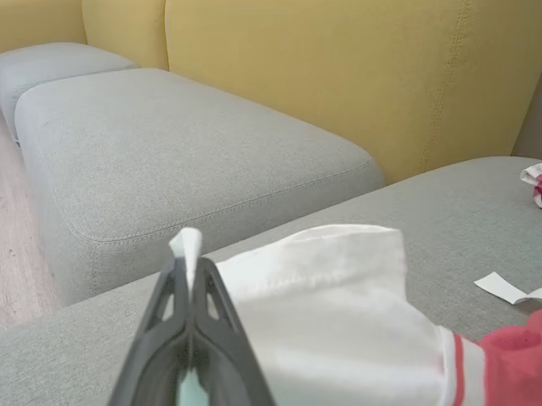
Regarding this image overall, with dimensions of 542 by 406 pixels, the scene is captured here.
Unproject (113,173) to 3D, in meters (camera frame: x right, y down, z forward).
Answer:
(-0.248, -0.050, 0.592)

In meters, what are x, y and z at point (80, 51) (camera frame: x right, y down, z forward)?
(-0.904, -0.739, 1.787)

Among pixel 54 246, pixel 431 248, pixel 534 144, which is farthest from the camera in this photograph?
pixel 534 144

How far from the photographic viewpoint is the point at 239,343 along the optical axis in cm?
7.3

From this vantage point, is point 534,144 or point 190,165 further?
point 534,144

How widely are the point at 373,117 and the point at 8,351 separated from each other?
720mm

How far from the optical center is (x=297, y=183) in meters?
0.626

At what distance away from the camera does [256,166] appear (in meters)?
0.631

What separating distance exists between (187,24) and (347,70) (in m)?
0.716

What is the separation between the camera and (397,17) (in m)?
0.725

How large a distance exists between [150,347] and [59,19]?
2.689 m

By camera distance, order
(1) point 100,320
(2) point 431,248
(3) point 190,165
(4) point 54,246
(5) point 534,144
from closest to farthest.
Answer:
(1) point 100,320 → (2) point 431,248 → (4) point 54,246 → (3) point 190,165 → (5) point 534,144

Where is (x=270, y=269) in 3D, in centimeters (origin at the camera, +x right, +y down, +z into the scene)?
(0.0, 2.0, 12.0)

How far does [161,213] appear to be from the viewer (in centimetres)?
51.8

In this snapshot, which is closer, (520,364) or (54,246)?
(520,364)

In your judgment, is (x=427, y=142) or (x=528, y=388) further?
(x=427, y=142)

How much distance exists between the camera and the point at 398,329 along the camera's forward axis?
0.431ft

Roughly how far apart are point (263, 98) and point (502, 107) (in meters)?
0.513

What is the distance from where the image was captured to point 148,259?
0.489 meters

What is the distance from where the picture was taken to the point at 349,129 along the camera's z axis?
85.1cm

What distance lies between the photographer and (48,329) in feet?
0.968

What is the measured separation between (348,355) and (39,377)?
241 mm

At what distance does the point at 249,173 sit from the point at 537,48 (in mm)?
546
